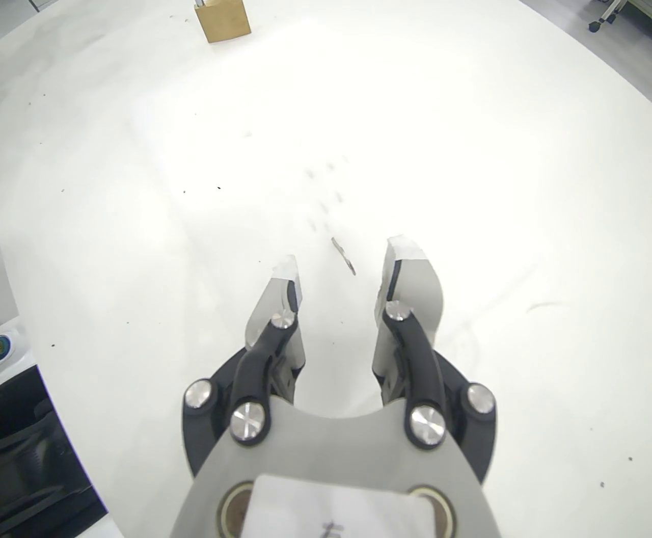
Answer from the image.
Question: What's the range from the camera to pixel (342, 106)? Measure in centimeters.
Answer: approx. 19.9 cm

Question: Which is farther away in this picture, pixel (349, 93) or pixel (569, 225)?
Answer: pixel (349, 93)

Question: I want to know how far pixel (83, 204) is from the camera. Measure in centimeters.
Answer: approx. 18.3 cm

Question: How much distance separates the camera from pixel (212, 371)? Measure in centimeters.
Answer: approx. 14.3 cm

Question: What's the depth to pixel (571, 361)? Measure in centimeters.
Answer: approx. 14.3 cm

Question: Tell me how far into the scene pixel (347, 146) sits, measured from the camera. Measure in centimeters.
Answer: approx. 18.6 cm

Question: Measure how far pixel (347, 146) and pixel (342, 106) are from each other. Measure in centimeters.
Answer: approx. 4.3 cm

